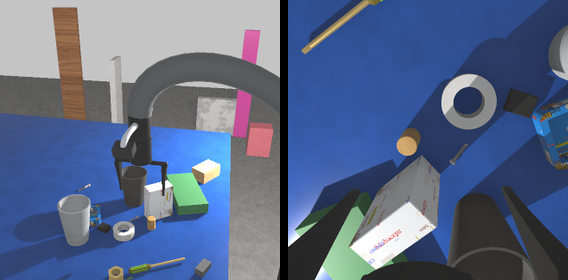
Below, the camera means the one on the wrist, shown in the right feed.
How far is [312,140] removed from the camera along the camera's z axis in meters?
0.282

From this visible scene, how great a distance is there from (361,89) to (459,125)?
11.4cm

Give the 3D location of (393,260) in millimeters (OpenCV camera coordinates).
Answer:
(-43, 149, 291)

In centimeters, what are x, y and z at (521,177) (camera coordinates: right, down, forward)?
(11.4, 4.6, 27.7)

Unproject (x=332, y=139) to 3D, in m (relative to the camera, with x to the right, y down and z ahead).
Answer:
(-0.111, -0.001, 0.280)

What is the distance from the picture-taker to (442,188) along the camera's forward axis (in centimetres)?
28.9

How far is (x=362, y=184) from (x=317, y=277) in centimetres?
17.4

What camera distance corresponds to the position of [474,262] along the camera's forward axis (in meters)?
0.257

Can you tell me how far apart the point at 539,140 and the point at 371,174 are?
204mm

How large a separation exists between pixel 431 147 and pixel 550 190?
15.7cm

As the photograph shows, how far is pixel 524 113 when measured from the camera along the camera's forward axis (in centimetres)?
24.1

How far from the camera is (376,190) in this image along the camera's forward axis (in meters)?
0.297

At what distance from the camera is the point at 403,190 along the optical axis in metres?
0.216

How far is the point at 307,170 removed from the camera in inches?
11.61

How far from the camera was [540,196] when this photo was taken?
283 mm

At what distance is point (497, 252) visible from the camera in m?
0.260

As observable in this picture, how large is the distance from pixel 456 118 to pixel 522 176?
0.113m

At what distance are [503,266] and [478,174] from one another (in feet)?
0.332
